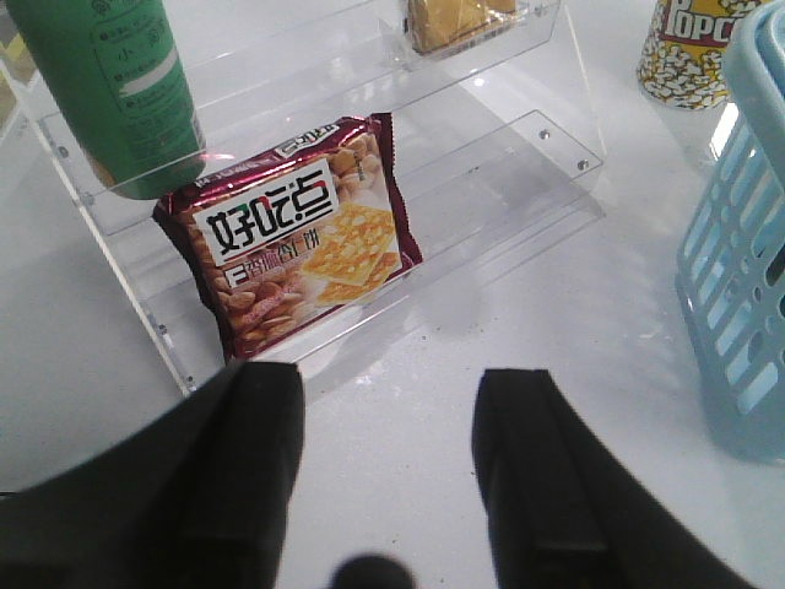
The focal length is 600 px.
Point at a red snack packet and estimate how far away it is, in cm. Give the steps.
Location: (292, 232)
Edge pixels: (196, 282), (394, 181)
Span in the image = √((394 − 196)² + (282 − 181)²) = 222 px
Real span ≈ 13.4 cm
Distance from the camera = focal length × real span / span in the image = 600 × 13.4 / 222 = 36.2 cm
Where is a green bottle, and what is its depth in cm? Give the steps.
Location: (104, 54)
Edge pixels: (61, 110), (175, 50)
Span in the image = √((175 − 61)² + (110 − 50)²) = 129 px
Real span ≈ 6.4 cm
Distance from the camera = focal length × real span / span in the image = 600 × 6.4 / 129 = 29.8 cm
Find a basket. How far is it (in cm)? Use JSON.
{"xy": [731, 252], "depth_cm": 35.6}
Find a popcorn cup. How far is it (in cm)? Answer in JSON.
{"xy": [680, 68], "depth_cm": 52.9}
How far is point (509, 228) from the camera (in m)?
0.474
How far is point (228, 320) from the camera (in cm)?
35.9
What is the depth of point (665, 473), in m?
0.361
